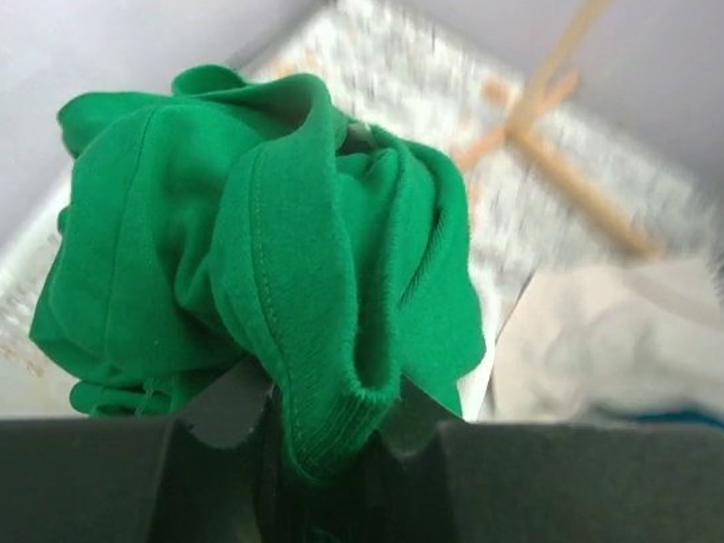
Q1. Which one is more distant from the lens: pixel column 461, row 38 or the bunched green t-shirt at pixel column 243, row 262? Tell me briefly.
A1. Pixel column 461, row 38 is the more distant one.

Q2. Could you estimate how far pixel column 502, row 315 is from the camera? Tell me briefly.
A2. Close to 54.3 cm.

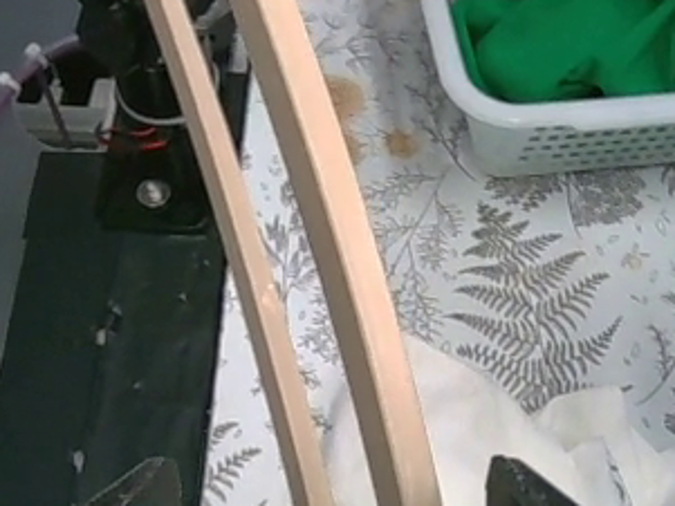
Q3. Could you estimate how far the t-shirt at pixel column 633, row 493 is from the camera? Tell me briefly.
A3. Close to 44.4 cm.

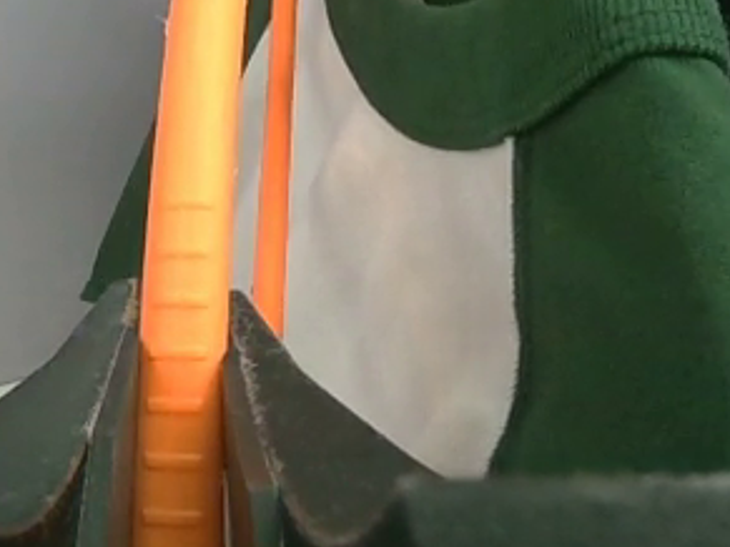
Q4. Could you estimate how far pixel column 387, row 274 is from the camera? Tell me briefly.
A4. Close to 20.7 cm.

